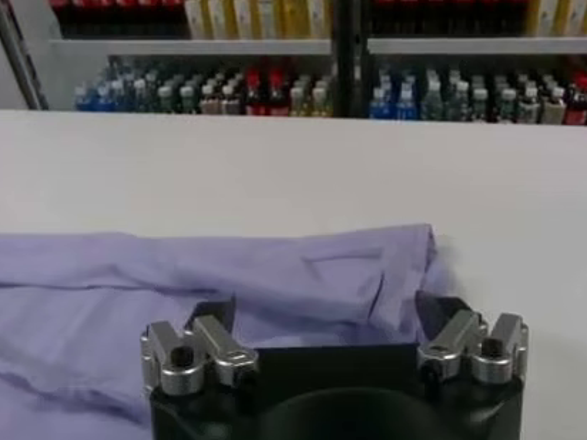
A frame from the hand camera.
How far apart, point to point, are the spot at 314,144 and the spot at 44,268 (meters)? 0.32 m
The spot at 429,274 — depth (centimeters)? 36 cm
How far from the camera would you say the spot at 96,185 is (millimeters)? 541 mm
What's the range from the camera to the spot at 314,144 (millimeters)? 587 mm
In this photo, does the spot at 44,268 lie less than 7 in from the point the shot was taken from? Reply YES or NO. NO
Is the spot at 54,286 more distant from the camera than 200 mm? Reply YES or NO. YES
